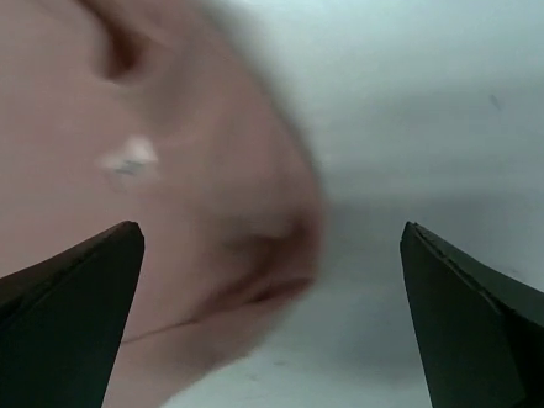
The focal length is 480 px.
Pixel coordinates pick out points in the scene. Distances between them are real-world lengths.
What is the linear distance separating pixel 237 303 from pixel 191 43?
0.11 metres

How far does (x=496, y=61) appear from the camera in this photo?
15.6 cm

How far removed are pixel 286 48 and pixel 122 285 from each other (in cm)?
9.5

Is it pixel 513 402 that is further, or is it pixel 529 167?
pixel 529 167

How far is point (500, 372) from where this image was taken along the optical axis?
0.08 metres

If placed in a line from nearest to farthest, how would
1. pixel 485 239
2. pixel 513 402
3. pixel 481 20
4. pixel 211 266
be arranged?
pixel 513 402 < pixel 481 20 < pixel 485 239 < pixel 211 266

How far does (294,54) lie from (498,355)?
0.393 feet

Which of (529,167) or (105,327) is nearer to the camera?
(105,327)

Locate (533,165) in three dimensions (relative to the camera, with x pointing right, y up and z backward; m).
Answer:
(0.093, 0.013, -0.166)

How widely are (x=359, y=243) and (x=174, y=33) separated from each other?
104mm

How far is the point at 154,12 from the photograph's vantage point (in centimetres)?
16.8

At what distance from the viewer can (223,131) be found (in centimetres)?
17.7

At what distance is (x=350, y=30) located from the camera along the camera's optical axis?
0.16 meters

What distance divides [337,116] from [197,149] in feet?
0.17

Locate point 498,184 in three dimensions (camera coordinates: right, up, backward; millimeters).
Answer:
(82, 7, -170)

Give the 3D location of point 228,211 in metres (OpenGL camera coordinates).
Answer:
(-0.017, -0.003, -0.190)

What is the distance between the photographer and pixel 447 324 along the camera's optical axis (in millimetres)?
108

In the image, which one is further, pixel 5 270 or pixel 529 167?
pixel 5 270

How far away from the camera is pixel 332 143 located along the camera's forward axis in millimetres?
175

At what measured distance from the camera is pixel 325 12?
0.16 metres

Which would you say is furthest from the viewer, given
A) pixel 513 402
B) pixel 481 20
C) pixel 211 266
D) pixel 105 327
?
pixel 211 266

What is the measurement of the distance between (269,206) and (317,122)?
1.47 inches

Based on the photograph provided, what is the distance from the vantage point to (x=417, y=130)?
16.9 centimetres
